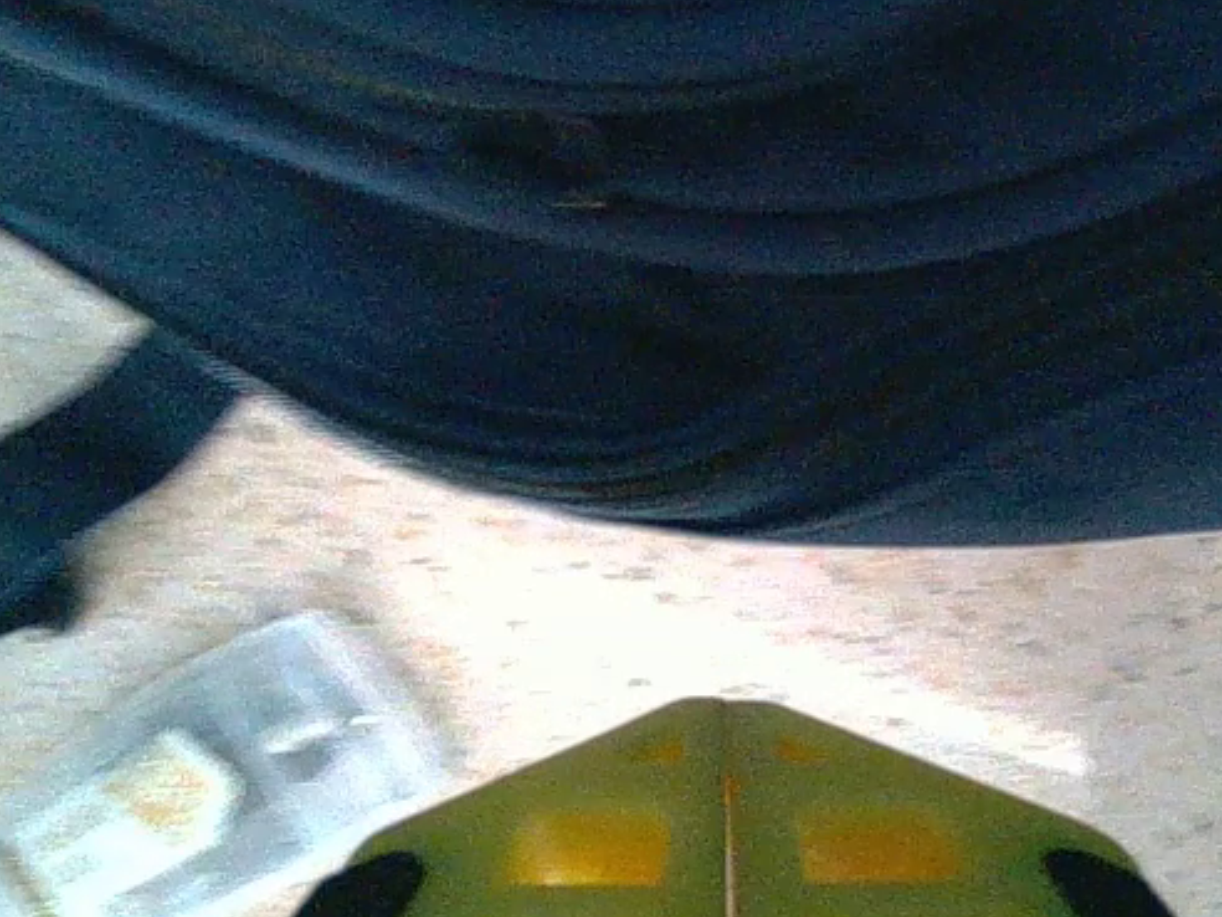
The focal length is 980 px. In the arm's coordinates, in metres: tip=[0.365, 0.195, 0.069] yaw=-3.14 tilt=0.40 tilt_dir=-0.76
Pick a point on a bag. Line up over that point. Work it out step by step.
Bag: pixel (945, 165)
Spot straight below the gripper: (833, 555)
Error right in the image ≈ 0.015 m
Error up in the image ≈ 0.056 m
Image right, in the arm's axes = (cos(yaw), sin(yaw)) = (cos(-3.14), sin(-3.14)) = (-1.000, -0.002)
Image up, in the arm's axes = (-sin(yaw), cos(yaw)) = (0.002, -1.000)
Move = error right · image right + error up · image up = 0.015 · (-1.000, -0.002) + 0.056 · (0.002, -1.000) = (-0.015, -0.056) m
Target = tip + move = (0.365, 0.195) + (-0.015, -0.056) = (0.350, 0.139) m
Length of the move = √((-0.015)² + (-0.056)²) = 0.058 m
Lined up before moving (within 0.02 m)? 0.058 ≥ 0.02, so no
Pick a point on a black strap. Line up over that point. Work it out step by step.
Black strap: pixel (1, 515)
Spot straight below the gripper: (833, 555)
Error right in the image ≈ -0.162 m
Error up in the image ≈ -0.007 m, ignoring height (the point only appears above the landing spot because of the viewpoint)
Image right, in the arm's axes = (cos(yaw), sin(yaw)) = (cos(-3.14), sin(-3.14)) = (-1.000, -0.002)
Image up, in the arm's axes = (-sin(yaw), cos(yaw)) = (0.002, -1.000)
Move = error right · image right + error up · image up = -0.162 · (-1.000, -0.002) + (-0.007) · (0.002, -1.000) = (0.162, 0.007) m
Target = tip + move = (0.365, 0.195) + (0.162, 0.007) = (0.527, 0.202) m
Length of the move = √(0.162² + 0.007²) = 0.162 m
Lined up before moving (within 0.02 m)? 0.162 ≥ 0.02, so no
